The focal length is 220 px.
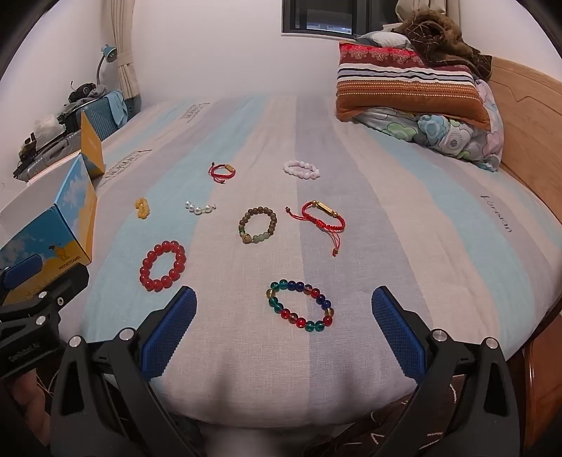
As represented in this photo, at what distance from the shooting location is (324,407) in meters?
0.143

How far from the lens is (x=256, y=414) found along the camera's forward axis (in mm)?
137

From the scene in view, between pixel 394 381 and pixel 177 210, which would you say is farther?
pixel 177 210

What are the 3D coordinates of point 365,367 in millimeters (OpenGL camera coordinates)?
(75, -132, -166)

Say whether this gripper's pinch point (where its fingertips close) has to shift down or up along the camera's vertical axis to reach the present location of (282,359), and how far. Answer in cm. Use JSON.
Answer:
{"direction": "down", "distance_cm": 8.5}

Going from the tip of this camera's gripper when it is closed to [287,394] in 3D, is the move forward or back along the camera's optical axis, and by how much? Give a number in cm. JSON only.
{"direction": "forward", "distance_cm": 2.1}

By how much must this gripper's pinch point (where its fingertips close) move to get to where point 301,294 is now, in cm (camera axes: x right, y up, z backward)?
(1.4, -3.3, -9.8)

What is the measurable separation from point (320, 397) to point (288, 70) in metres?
1.364

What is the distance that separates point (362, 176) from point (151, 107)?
52.86 inches

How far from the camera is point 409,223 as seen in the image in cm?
31.8

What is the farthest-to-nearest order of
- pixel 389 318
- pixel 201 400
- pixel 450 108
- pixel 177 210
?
pixel 450 108 > pixel 177 210 > pixel 201 400 > pixel 389 318

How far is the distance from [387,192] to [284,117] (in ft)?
1.981

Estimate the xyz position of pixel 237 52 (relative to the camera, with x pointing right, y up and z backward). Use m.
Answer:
(-0.285, 1.019, -0.921)

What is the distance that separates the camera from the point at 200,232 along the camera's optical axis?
0.946ft

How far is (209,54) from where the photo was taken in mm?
906

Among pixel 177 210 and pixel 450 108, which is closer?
pixel 177 210

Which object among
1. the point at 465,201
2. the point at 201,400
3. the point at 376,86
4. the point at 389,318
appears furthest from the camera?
the point at 376,86

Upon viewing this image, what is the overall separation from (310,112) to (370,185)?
0.655 metres

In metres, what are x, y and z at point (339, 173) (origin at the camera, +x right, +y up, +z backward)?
(0.110, 0.118, -0.437)

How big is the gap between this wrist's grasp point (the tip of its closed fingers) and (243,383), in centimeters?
11.3

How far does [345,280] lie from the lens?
24.0 cm

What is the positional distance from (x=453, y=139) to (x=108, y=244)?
3.355 ft

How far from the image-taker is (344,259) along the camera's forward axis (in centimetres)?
26.3

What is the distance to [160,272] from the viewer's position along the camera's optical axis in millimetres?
238

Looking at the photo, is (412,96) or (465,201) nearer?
(465,201)

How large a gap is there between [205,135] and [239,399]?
0.732 meters

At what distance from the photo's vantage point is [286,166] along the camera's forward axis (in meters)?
0.432
